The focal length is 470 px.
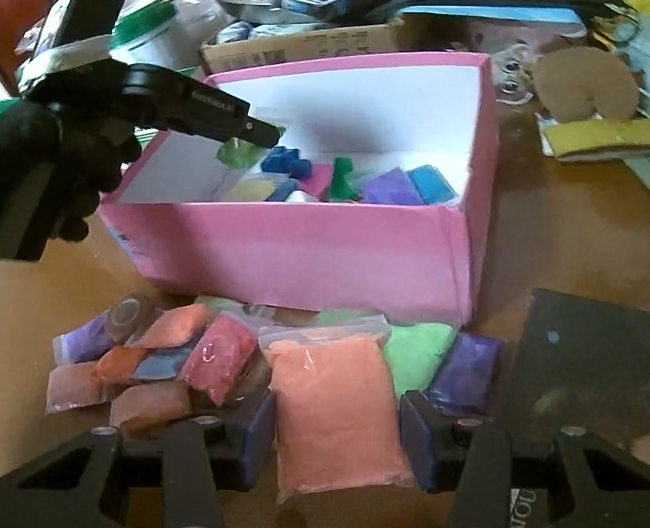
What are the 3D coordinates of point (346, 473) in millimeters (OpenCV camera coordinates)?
(6, 63, 133)

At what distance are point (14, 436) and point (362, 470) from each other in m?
0.391

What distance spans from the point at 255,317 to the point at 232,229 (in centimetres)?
7.6

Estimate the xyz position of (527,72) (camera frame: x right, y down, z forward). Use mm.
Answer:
(218, -213, 453)

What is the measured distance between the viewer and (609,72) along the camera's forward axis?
0.388 meters

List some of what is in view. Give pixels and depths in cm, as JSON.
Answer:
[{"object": "dark book", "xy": [619, 364], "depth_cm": 23.2}, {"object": "pink box", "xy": [307, 250], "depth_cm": 30.3}, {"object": "orange clay bag", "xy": [333, 402], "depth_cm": 14.3}, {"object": "green bag", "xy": [238, 154], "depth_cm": 33.1}]

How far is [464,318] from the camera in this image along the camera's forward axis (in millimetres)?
304

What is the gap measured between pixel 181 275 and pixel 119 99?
0.172m

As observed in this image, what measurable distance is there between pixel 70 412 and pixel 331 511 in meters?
0.249

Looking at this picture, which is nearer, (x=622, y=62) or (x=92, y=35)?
(x=92, y=35)

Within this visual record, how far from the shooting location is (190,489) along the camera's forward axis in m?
0.066

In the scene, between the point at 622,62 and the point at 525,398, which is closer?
the point at 525,398

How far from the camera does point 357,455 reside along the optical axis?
135 millimetres

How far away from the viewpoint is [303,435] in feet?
0.452

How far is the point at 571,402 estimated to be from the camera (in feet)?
0.746

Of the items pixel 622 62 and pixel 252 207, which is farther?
pixel 622 62

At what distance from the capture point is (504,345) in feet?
0.952

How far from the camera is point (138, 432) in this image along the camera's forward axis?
0.962ft
